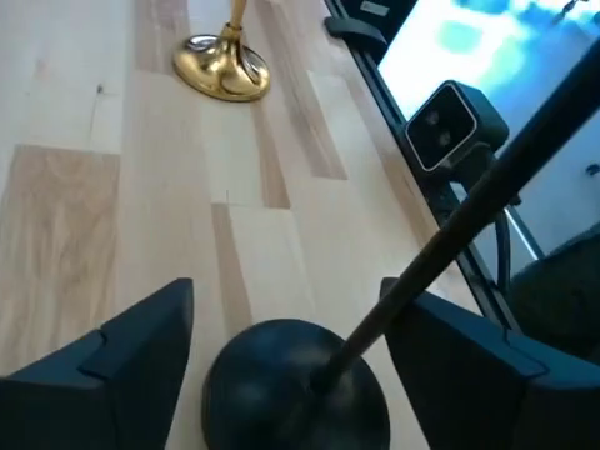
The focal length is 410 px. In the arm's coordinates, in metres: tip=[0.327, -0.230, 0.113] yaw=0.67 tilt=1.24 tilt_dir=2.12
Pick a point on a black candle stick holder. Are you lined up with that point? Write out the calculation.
Black candle stick holder: at (294, 383)
Going straight down, the gripper lands at: (215, 412)
Offset right in the image ~ 0.027 m
Offset up in the image ~ 0.009 m
Image right, in the arm's axes = (cos(yaw), sin(yaw)) = (cos(0.67), sin(0.67)) = (0.784, 0.621)
Image up, in the arm's axes = (-sin(yaw), cos(yaw)) = (-0.621, 0.784)
Move = offset right * image right + offset up * image up = 0.027 * (0.784, 0.621) + 0.009 * (-0.621, 0.784) = (0.016, 0.024) m
New position = tip + move = (0.327, -0.230) + (0.016, 0.024) = (0.343, -0.206) m
Distance to move = sqrt(0.016**2 + 0.024**2) = 0.029 m
Lined up (within 0.02 m)? 0.029 >= 0.02, so no
